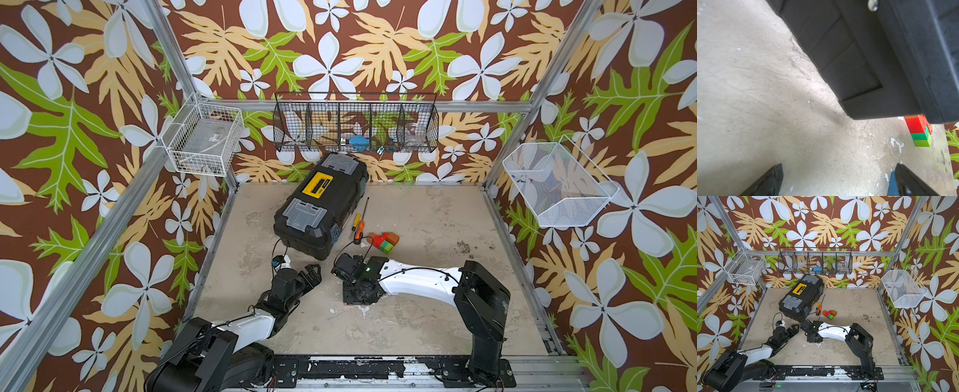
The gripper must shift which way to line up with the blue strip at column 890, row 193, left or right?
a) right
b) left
a
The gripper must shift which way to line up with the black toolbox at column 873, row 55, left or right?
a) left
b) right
b
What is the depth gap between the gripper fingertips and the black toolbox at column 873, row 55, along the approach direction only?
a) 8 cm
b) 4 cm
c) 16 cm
b
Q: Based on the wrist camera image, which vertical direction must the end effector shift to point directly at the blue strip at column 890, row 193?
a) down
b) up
a
